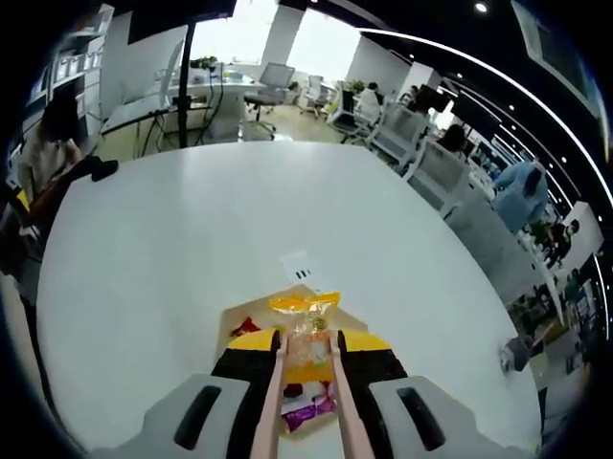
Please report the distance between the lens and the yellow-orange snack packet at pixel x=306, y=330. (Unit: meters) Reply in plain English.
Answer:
From the lens, the yellow-orange snack packet at pixel x=306, y=330 is about 0.119 meters away.
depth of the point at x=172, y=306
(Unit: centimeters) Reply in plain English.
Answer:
The z-distance from the camera to the point at x=172, y=306 is 22.7 centimeters.
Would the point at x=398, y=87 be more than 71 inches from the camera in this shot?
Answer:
Yep.
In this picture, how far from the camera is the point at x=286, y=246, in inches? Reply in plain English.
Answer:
Relative to the camera, the point at x=286, y=246 sits at a depth of 14.1 inches.
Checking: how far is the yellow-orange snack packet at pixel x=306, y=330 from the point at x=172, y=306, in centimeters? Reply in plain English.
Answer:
As the crow flies, the yellow-orange snack packet at pixel x=306, y=330 to the point at x=172, y=306 is 22.4 centimeters.
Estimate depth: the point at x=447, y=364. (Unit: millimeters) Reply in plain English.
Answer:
The distance between the lens and the point at x=447, y=364 is 267 millimeters.
